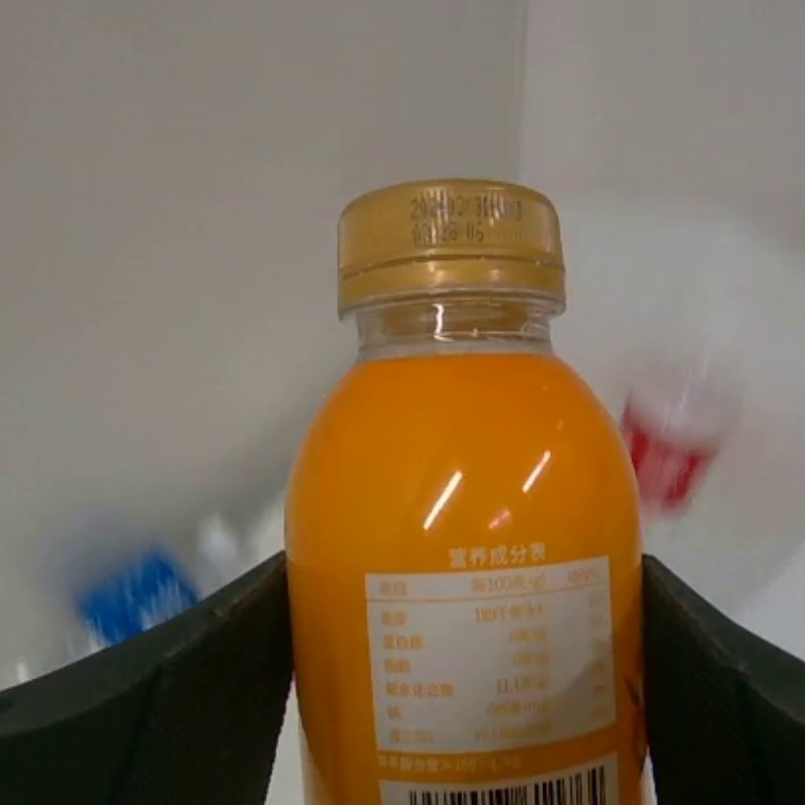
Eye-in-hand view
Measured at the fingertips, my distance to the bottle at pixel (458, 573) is 0.042 meters.
